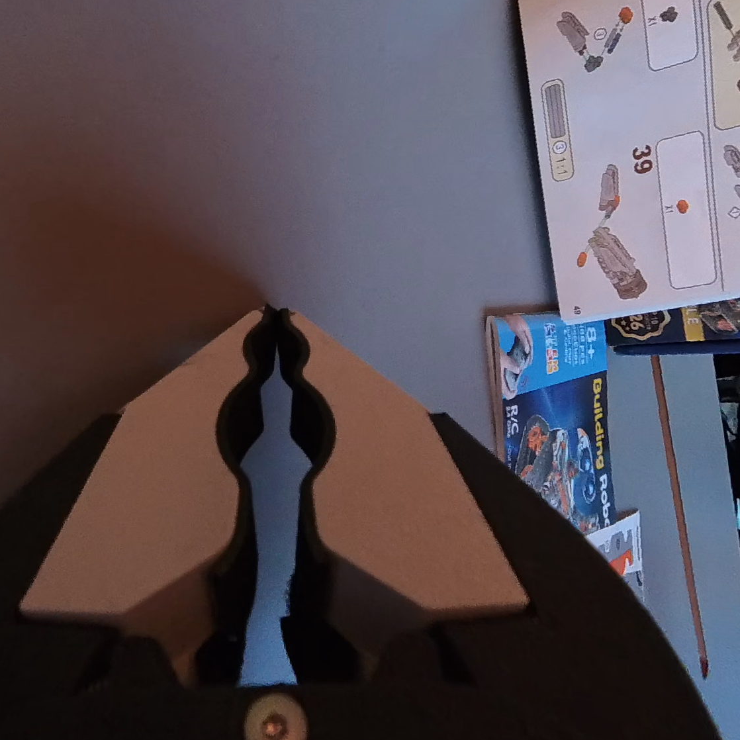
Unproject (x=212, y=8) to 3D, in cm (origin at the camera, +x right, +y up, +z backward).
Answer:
(-4.5, 10.2, -14.1)

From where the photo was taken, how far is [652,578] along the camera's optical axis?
40.1 cm

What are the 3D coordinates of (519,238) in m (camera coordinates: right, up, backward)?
(0.069, 0.065, -0.274)

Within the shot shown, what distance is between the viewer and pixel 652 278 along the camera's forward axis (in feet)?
0.94

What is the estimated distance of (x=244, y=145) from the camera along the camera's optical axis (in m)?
0.15

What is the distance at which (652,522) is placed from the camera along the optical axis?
40.7 centimetres

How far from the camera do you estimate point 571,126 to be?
276 mm

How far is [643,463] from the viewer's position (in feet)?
1.30

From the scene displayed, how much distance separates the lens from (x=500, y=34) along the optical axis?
269mm

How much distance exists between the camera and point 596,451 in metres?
0.33

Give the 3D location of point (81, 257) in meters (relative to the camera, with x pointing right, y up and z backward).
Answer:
(-0.067, 0.026, -0.111)

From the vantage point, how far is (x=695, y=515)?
19.29 inches
